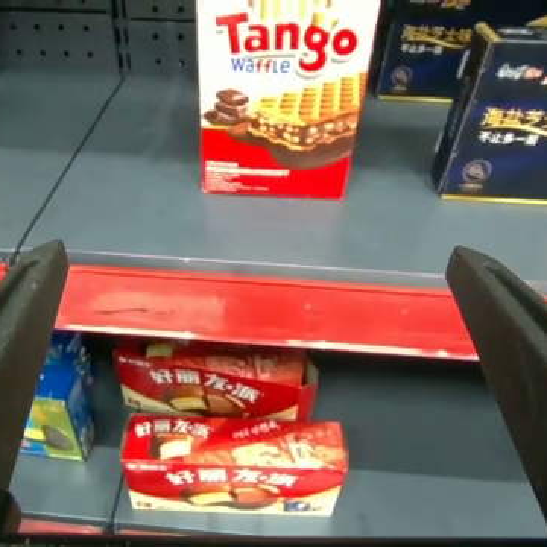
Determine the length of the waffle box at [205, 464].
Lengthwise, the waffle box at [205, 464] comes in at around 24.2 cm.
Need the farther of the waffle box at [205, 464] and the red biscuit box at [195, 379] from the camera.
Measured from the camera, the farther of the waffle box at [205, 464] and the red biscuit box at [195, 379] is the red biscuit box.
